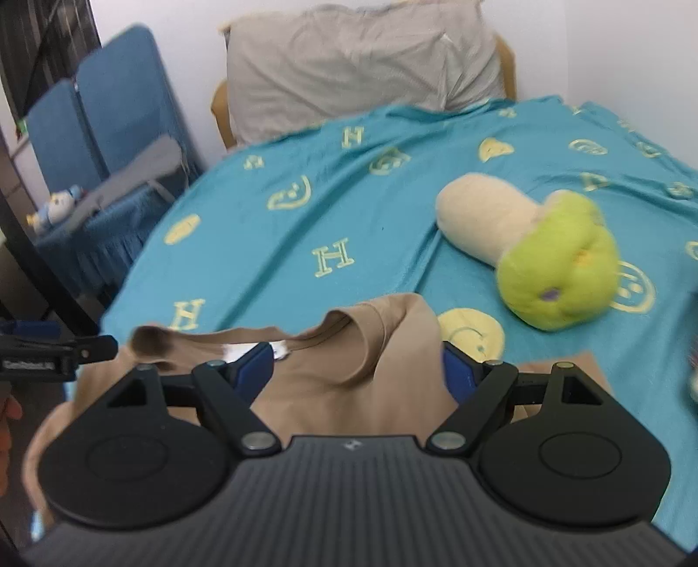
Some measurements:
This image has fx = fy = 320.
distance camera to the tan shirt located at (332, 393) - 20.8 centimetres.
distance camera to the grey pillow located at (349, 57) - 60.5 centimetres.
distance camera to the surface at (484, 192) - 28.5 centimetres.
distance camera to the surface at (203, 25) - 69.1 centimetres.
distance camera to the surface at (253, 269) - 34.9 centimetres.
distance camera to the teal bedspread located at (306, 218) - 39.4 centimetres.
